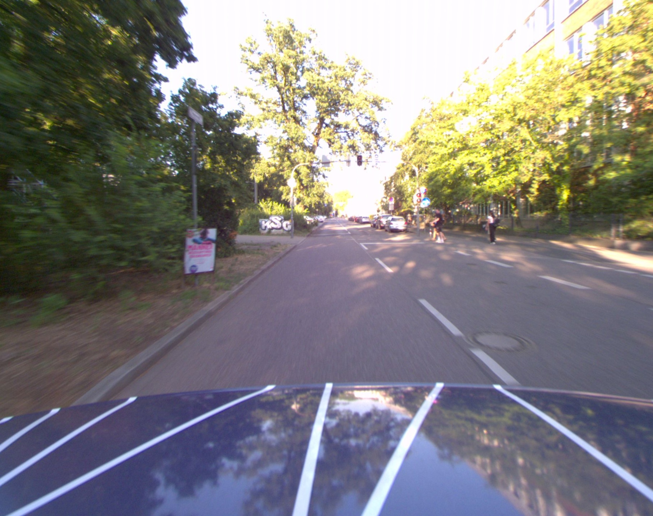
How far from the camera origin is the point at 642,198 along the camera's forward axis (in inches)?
481

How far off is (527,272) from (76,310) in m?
10.2

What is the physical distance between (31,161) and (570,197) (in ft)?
69.3

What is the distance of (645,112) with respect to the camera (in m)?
14.5

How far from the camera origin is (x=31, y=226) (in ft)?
13.5

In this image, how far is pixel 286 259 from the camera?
13.0 metres

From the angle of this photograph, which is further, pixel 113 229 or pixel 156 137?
pixel 156 137

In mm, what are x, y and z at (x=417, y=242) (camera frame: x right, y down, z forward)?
(5355, -973, 19205)

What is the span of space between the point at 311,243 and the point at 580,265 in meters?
13.2

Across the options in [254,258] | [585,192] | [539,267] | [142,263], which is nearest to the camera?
[142,263]

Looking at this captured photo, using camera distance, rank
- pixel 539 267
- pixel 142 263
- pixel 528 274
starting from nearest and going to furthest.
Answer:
1. pixel 142 263
2. pixel 528 274
3. pixel 539 267

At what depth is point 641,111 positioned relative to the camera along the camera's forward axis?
14.7m

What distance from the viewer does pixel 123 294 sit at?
6.27 m

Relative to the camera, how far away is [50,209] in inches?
191

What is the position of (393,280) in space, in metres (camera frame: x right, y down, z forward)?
(1.68, 0.53, 8.29)

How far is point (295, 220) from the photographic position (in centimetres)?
2655

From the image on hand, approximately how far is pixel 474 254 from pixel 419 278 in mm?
5821

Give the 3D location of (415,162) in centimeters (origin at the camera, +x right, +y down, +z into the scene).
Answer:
(893, -963, 3179)

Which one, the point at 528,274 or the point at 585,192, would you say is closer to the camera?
the point at 528,274

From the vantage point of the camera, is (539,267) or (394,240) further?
(394,240)

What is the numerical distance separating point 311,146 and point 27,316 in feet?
100

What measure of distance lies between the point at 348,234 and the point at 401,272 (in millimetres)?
18622

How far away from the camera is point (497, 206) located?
101 ft
